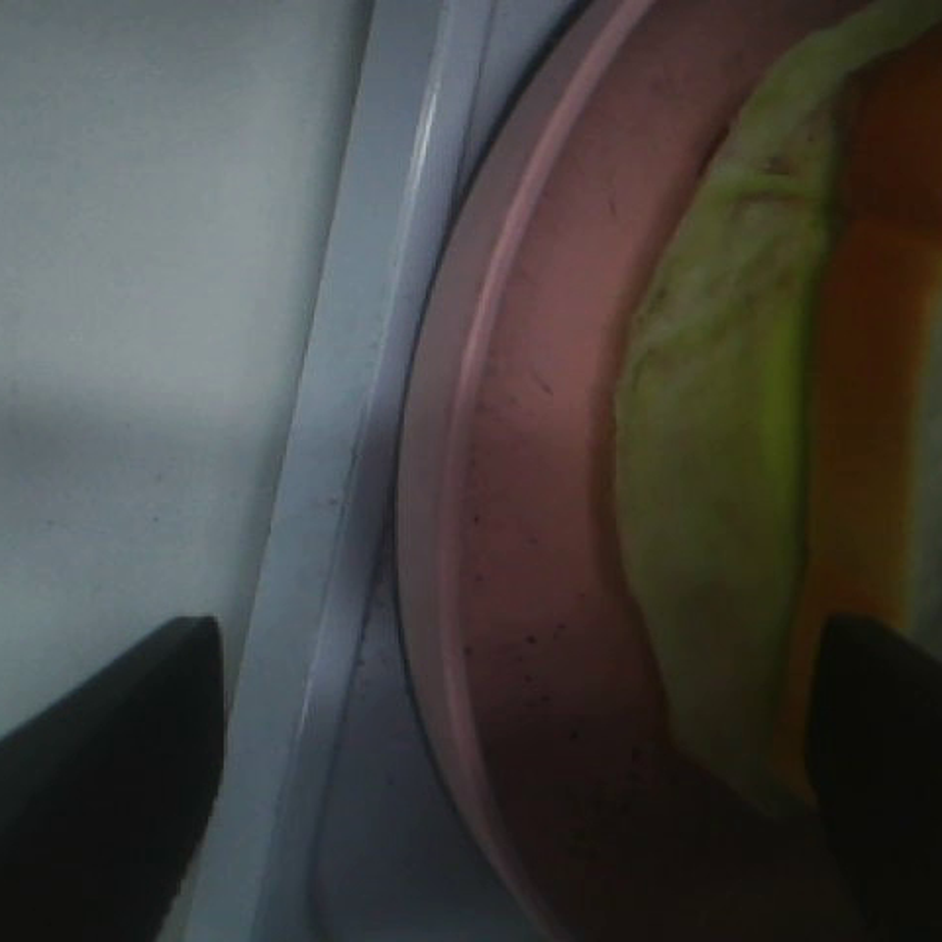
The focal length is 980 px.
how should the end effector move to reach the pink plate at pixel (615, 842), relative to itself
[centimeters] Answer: 1.8 cm right, 6.3 cm down, 4.1 cm forward
